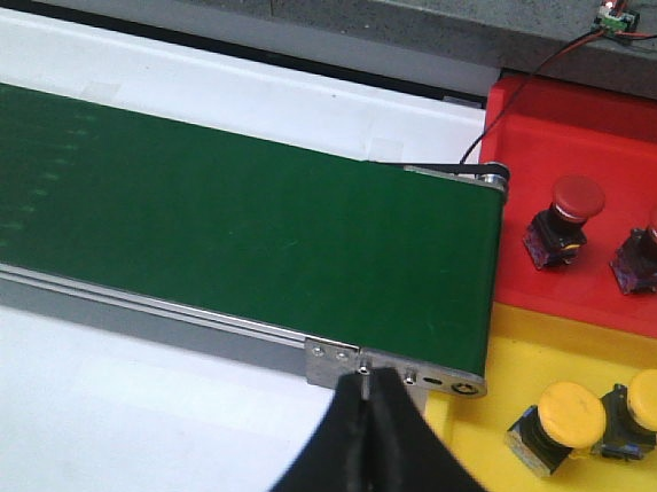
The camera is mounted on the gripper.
Input: Am I right that the red button at [577, 194] is wider than 5 centimeters? (Y/N)
Output: N
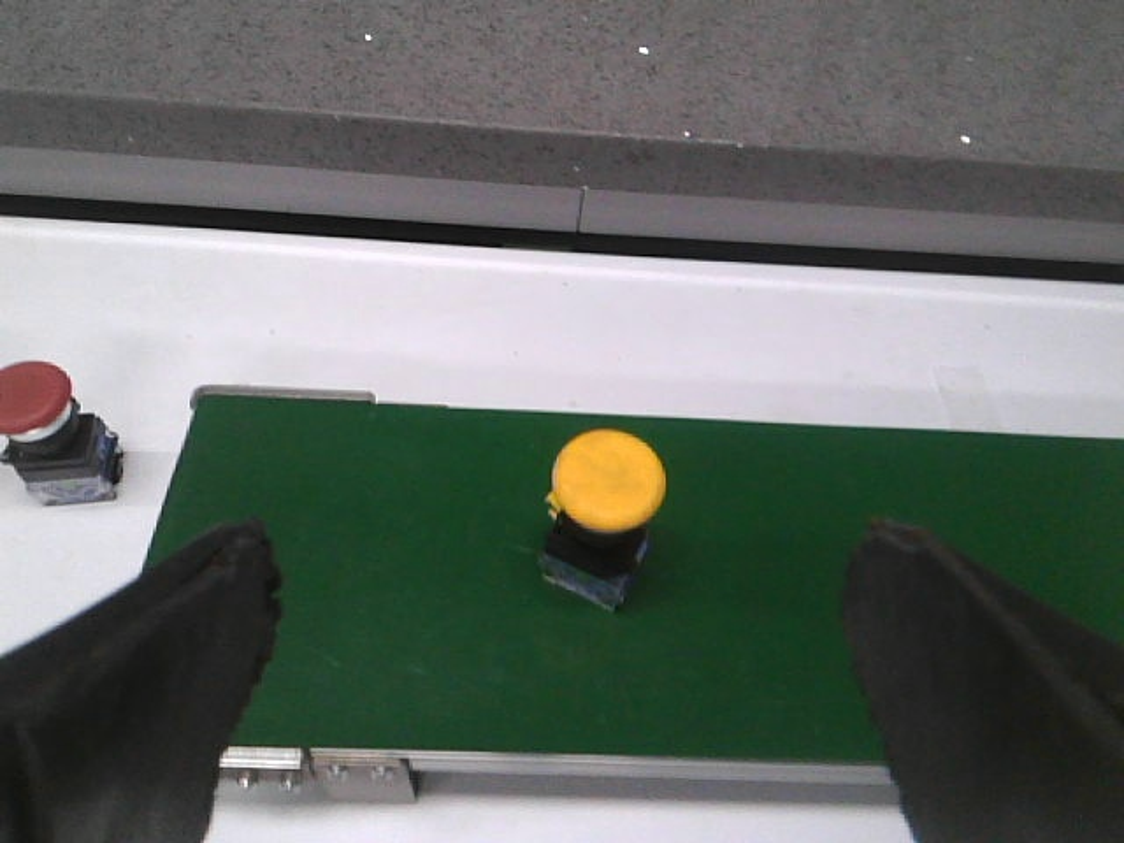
Input: Am I right that the yellow button at [610, 482] is wider than 5 centimeters? (Y/N)
Output: N
